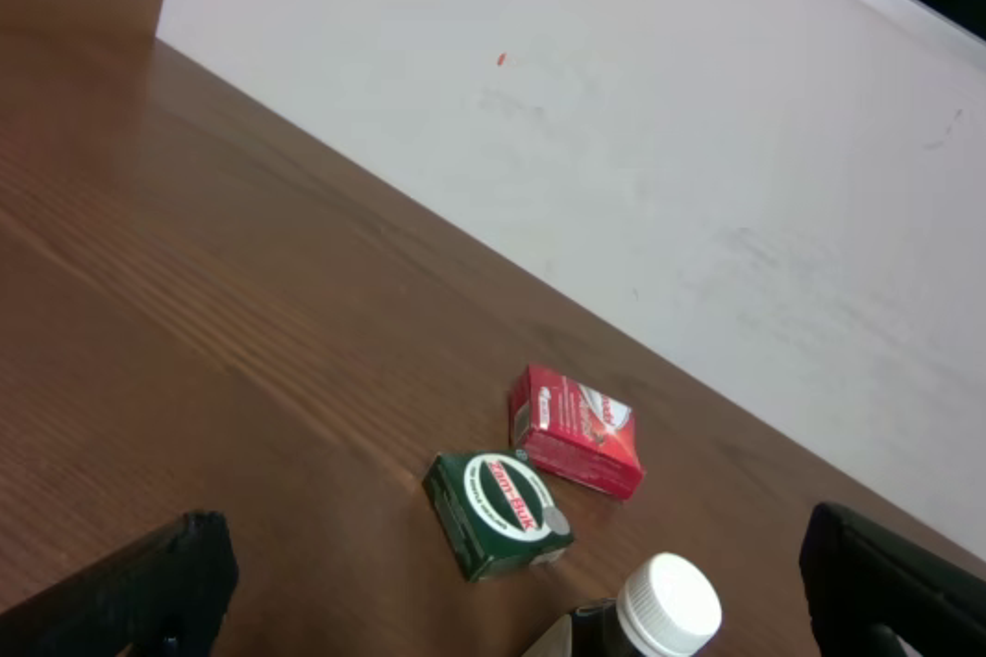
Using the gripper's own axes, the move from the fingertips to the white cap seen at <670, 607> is 53 millimetres right, 94 millimetres down and 62 millimetres forward.
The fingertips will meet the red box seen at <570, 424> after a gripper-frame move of 41 millimetres right, 154 millimetres down and 246 millimetres forward.
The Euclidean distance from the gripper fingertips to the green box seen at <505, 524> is 217 millimetres.
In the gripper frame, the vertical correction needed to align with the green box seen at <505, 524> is 151 millimetres down.
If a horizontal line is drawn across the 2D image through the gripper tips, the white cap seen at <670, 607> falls below it.
